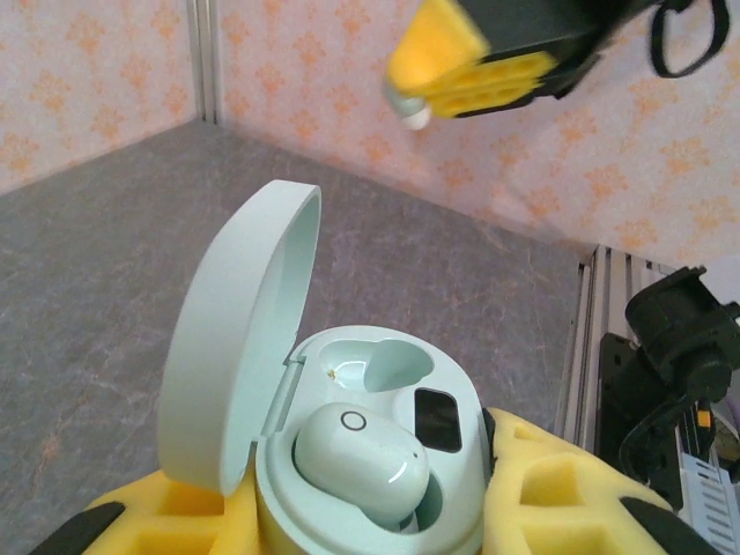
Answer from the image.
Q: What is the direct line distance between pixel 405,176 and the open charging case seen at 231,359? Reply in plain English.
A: Straight-line distance, pixel 405,176 to the open charging case seen at 231,359: 0.754m.
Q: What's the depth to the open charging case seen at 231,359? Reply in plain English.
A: Looking through the camera, the open charging case seen at 231,359 is about 0.054m away.
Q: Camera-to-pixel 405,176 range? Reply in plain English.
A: Along the camera's viewing axis, pixel 405,176 is 0.779m out.
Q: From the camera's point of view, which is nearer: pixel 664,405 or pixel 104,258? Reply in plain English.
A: Between pixel 104,258 and pixel 664,405, the nearer to the camera turns out to be pixel 664,405.
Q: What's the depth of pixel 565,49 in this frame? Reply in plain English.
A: The estimated depth of pixel 565,49 from the camera is 0.177m.
